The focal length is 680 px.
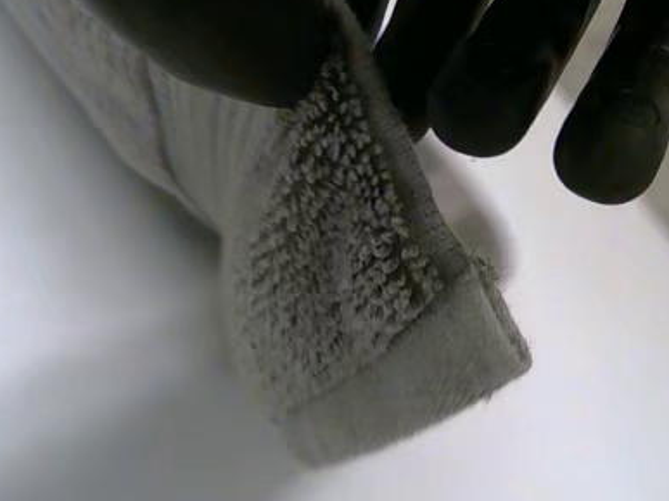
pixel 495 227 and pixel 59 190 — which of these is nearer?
pixel 59 190

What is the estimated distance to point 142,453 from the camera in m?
0.265

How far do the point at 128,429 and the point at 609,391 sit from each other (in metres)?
0.327

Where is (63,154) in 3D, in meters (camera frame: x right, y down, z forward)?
(-0.121, -0.043, 0.312)

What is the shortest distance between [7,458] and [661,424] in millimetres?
415

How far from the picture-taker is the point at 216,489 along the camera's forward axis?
0.274 meters

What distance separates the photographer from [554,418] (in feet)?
1.342

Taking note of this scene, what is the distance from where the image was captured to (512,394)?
399 mm

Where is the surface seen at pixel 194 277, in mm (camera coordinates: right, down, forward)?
(-63, 12, 319)

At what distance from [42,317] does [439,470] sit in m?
0.196

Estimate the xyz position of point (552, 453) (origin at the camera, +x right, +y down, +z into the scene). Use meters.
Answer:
(0.127, 0.118, 0.394)

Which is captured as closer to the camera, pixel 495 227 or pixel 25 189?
pixel 25 189

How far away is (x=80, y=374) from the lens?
0.875 ft

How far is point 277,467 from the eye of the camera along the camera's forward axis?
293mm

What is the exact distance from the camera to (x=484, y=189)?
1.648 feet

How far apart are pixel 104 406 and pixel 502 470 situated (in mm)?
209

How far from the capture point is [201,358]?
0.299 m

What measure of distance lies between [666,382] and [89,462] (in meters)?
0.424

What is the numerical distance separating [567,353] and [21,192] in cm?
34.1

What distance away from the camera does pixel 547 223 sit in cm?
52.9

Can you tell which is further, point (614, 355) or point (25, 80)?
point (614, 355)
